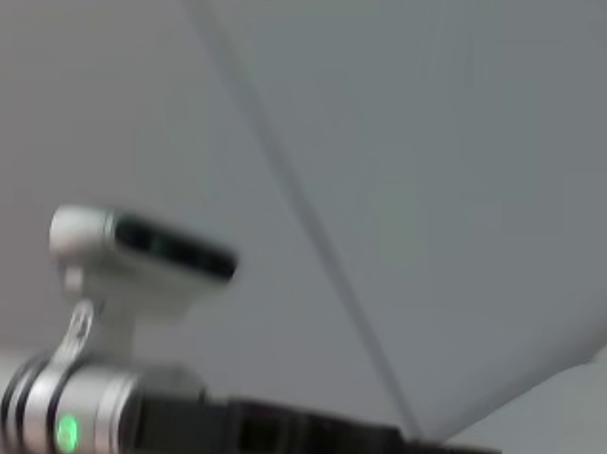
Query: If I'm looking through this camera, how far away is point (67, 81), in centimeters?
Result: 92.3 cm
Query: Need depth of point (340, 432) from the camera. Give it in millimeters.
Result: 523 mm
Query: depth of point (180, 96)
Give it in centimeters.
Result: 94.7 cm
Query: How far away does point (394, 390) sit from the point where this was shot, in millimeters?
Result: 994 mm
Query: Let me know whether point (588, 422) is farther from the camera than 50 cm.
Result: yes
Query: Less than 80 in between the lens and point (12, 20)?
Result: yes
